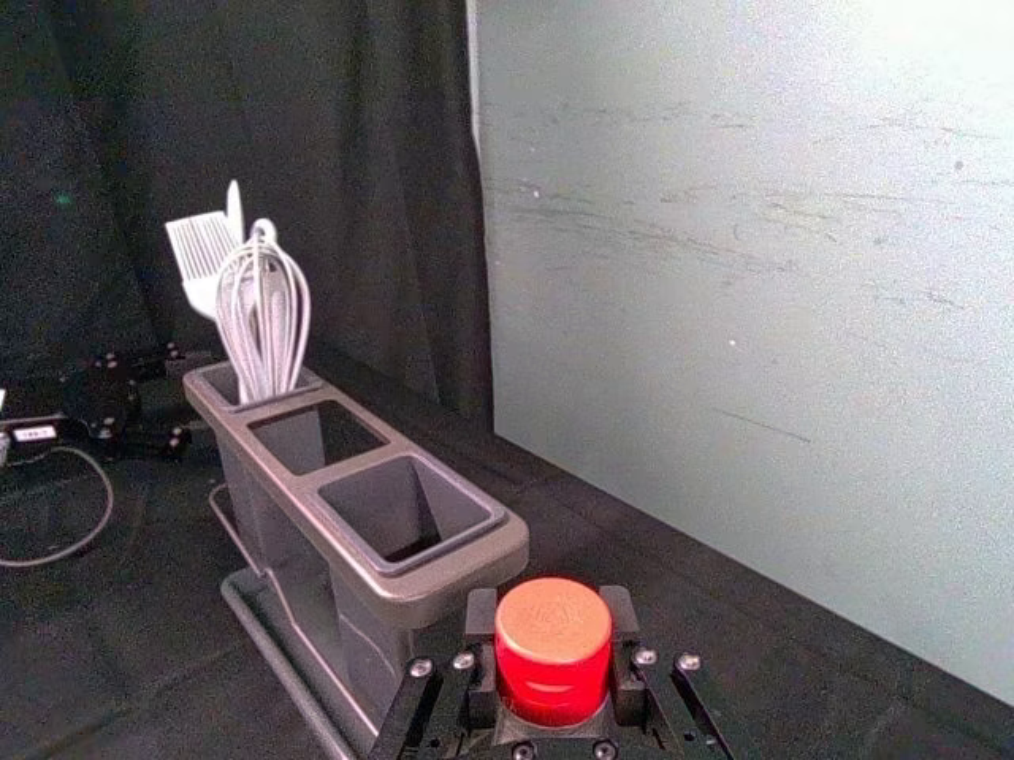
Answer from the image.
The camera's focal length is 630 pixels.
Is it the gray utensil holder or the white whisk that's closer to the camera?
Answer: the gray utensil holder
